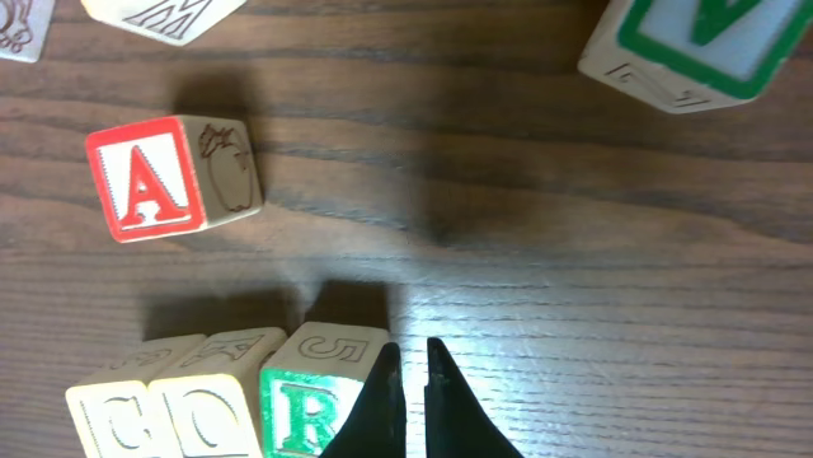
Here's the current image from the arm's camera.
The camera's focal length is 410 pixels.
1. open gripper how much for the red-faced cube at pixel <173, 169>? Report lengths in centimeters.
2.9 centimeters
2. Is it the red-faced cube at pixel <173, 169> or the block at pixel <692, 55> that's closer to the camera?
The block
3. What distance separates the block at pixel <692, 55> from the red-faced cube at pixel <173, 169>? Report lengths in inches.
4.6 inches
